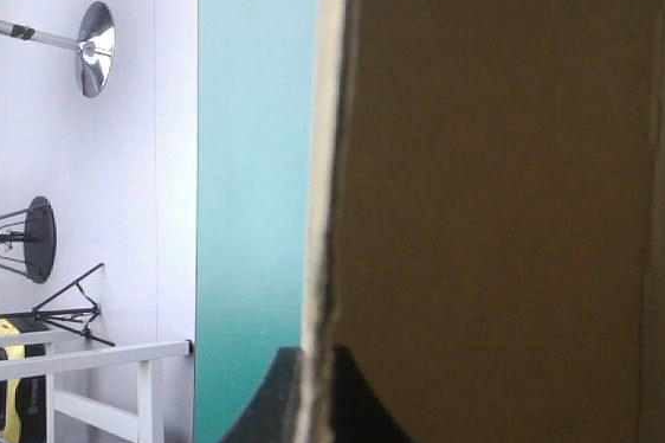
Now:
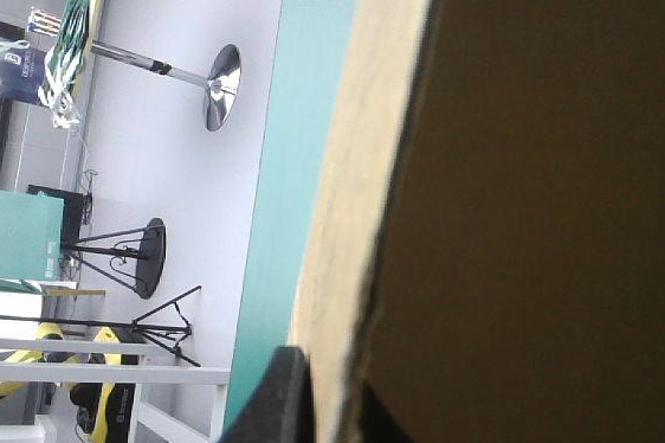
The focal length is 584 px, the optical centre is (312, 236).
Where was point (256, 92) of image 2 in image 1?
[135, 52]
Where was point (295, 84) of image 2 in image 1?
[226, 52]
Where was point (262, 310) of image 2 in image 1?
[222, 288]
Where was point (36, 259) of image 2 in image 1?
out of view
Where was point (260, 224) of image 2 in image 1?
[207, 201]
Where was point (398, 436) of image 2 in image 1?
on the gripper
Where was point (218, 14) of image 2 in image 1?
out of view
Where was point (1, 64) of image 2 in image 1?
out of view
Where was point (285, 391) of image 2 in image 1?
on the gripper
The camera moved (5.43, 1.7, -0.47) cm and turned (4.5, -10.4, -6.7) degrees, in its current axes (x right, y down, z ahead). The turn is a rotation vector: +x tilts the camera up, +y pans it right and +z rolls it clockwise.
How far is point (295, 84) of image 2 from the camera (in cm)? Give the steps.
In image 1: (226, 52)
Lens distortion: small
Corrected for the turn = (226, 52) rotated by (-4.5, 10.4, 6.7) degrees = (352, 100)
Disparity in x = 352 - 295 = 57 px
Pixels from centre = 352 - 312 = 40 px
Depth = (focal length * move right - pixels from centre * move ahead) / disparity = (584 * 5.43 - 40 * (-0.47)) / 57 = (3171.12 - (-18.8)) / 57 = 3189.92 / 57 = 56.0 cm
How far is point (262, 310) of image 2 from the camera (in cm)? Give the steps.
In image 1: (222, 288)
Lens distortion: small
Corrected for the turn = (222, 288) rotated by (-4.5, 10.4, 6.7) degrees = (320, 329)
Disparity in x = 320 - 262 = 58 px
Pixels from centre = 320 - 312 = 8 px
Depth = (focal length * move right - pixels from centre * move ahead) / disparity = (584 * 5.43 - 8 * (-0.47)) / 58 = (3171.12 - (-3.76)) / 58 = 3174.88 / 58 = 54.7 cm
